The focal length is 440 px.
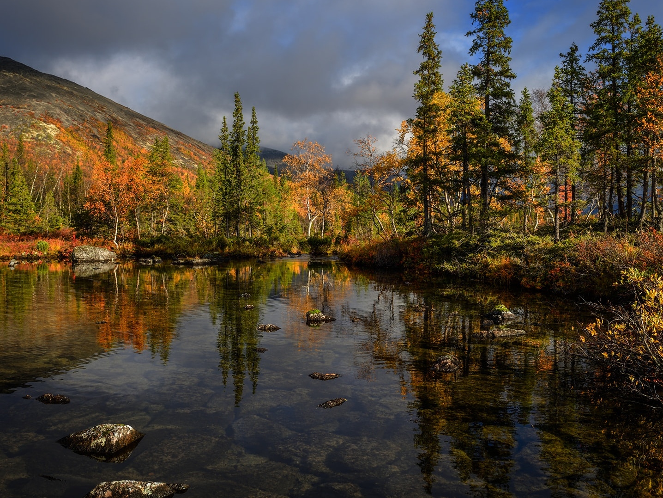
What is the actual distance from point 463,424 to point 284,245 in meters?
56.4

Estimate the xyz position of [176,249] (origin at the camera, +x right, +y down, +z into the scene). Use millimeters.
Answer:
(-19430, 86, 56337)

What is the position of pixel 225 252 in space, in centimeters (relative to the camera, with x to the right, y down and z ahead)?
(-1349, 39, 5699)

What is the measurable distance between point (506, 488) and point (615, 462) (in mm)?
2095

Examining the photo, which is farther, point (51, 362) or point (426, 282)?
point (426, 282)

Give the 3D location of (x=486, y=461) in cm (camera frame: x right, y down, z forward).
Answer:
(253, 346, 706)

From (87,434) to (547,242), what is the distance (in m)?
27.0

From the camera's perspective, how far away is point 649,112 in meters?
26.6

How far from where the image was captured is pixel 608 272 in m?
21.1

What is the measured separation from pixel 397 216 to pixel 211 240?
27320 millimetres

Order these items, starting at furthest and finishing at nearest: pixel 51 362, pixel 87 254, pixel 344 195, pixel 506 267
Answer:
pixel 344 195
pixel 87 254
pixel 506 267
pixel 51 362

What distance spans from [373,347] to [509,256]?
1811cm

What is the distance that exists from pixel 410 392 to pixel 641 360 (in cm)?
486

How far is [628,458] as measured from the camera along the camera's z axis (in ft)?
22.9

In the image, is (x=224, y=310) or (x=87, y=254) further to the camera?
(x=87, y=254)

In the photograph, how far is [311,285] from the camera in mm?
31009

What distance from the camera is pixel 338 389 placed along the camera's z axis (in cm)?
1057

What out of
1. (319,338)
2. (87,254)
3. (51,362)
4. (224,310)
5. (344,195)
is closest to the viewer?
(51,362)

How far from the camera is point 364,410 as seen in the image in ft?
30.4

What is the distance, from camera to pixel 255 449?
7676 millimetres

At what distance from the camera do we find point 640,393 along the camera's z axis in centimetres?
776

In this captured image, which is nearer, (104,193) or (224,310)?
(224,310)

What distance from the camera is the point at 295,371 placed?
38.9 ft
